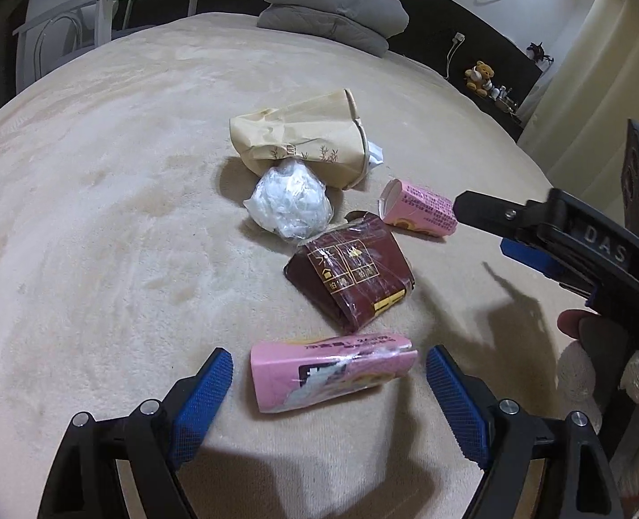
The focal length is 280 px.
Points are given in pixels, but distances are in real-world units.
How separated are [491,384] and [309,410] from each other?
119 mm

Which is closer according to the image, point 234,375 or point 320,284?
point 234,375

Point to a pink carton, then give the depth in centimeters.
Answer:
[324, 379], 8.8 centimeters

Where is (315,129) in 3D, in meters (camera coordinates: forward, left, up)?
(0.163, 0.003, 0.083)

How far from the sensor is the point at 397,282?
0.470 ft

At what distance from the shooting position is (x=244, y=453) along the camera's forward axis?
0.09 m

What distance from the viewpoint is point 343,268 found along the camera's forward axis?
13.3cm

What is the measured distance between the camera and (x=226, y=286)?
5.36 inches

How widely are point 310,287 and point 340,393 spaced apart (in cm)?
6.1

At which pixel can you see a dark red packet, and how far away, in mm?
[352, 271], 134 mm

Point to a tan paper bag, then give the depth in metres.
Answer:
(297, 136), 0.160 metres

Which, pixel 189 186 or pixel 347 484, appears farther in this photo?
pixel 189 186

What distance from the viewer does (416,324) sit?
0.15 metres

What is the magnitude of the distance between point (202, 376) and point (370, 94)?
0.48 m

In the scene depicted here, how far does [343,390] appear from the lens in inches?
3.79

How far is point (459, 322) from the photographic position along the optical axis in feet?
0.53

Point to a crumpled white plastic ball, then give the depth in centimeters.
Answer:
[291, 203], 15.0 centimeters

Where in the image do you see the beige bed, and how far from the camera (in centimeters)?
(105,248), 12.1 centimeters

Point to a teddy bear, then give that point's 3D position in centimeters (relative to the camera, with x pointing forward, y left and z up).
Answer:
(479, 75), at (133.5, -105.4, 127.7)

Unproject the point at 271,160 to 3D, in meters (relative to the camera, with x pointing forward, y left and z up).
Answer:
(0.164, 0.030, 0.062)

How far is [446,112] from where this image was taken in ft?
1.84

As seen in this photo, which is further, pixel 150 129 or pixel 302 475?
pixel 150 129

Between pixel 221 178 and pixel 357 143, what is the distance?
9.8cm
